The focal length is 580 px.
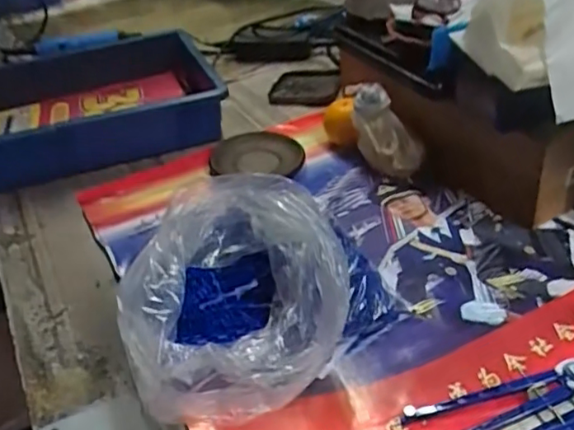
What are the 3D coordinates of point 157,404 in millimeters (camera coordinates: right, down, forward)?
(-85, 124, 378)

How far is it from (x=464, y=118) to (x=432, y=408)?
29.3 centimetres

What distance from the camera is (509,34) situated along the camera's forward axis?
0.46 metres

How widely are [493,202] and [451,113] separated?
0.10 m

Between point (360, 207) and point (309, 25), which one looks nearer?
point (360, 207)

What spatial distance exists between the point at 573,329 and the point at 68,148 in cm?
57.5

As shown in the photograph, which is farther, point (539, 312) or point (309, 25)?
point (309, 25)

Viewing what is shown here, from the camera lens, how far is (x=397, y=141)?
62.2 cm

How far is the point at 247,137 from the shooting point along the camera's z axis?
2.457 ft

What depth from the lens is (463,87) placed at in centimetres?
55.0

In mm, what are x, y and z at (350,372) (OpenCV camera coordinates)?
(49, 122, 445)

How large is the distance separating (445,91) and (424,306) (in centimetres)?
22.5

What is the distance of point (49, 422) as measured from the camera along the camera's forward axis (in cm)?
42.8

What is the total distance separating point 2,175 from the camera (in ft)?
2.41

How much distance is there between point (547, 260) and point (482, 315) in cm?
9.6

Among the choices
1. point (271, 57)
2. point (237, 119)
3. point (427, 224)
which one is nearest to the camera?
point (427, 224)

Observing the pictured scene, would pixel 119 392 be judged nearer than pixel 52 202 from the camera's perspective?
Yes

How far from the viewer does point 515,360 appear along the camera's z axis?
440 millimetres

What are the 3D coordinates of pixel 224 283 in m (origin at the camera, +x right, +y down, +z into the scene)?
(-0.053, 0.059, 0.496)

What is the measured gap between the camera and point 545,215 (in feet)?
1.85

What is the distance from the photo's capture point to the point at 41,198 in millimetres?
718

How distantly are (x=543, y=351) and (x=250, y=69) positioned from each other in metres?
0.67

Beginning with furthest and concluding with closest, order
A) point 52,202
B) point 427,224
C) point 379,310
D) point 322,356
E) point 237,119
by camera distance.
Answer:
point 237,119 > point 52,202 > point 427,224 > point 379,310 > point 322,356
